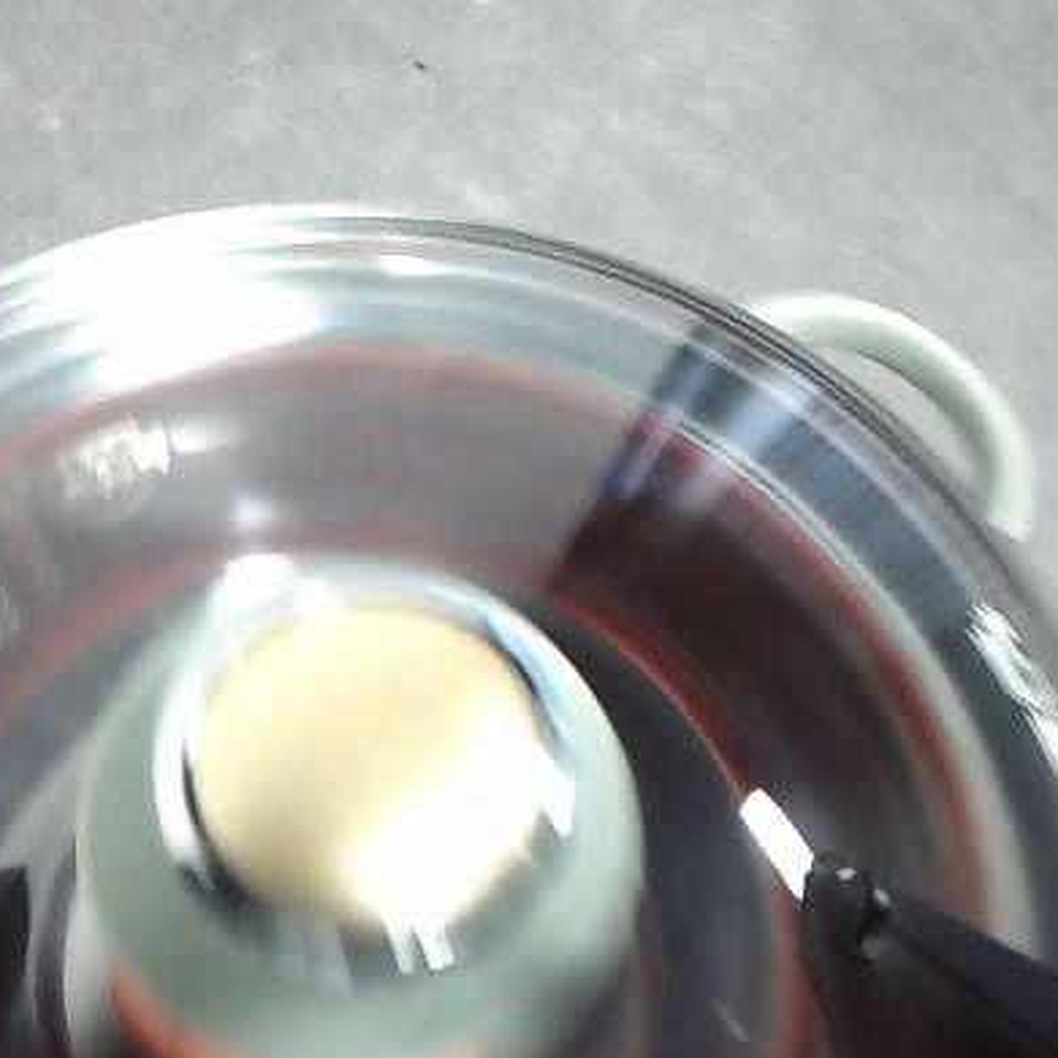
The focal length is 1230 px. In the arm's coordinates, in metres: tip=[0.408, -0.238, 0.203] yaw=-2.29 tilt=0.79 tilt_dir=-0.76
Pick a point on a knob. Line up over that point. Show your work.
Knob: pixel (362, 812)
Going straight down, the gripper lands at: (420, 904)
Error right in the image ~ -0.006 m
Error up in the image ~ 0.010 m
Image right, in the arm's axes = (cos(yaw), sin(yaw)) = (cos(-2.29), sin(-2.29)) = (-0.659, -0.752)
Image up, in the arm's axes = (-sin(yaw), cos(yaw)) = (0.752, -0.659)
Move = error right * image right + error up * image up = -0.006 * (-0.659, -0.752) + 0.010 * (0.752, -0.659) = (0.011, -0.002) m
New position = tip + move = (0.408, -0.238) + (0.011, -0.002) = (0.419, -0.240) m
Distance to move = sqrt(0.011**2 + (-0.002)**2) = 0.011 m
Lined up before the move (within 0.02 m)? 0.011 < 0.02, so yes
